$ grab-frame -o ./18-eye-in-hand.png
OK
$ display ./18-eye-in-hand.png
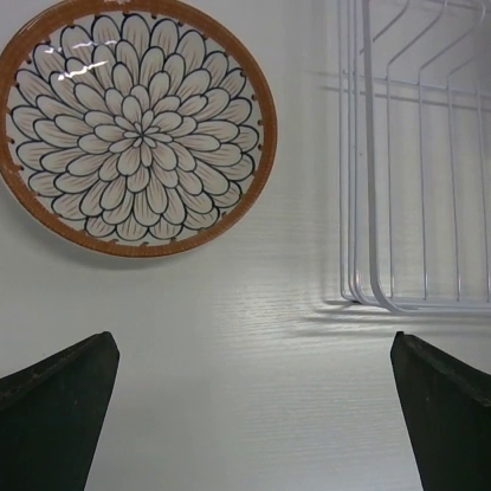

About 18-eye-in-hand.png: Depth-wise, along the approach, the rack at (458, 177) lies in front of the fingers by ten inches.
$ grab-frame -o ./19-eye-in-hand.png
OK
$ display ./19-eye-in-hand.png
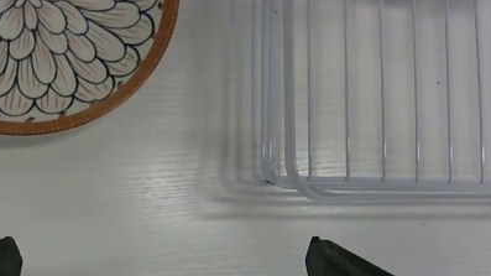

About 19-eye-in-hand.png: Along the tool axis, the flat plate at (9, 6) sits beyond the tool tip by nine inches.
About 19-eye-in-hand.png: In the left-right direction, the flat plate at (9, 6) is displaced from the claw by four inches left.
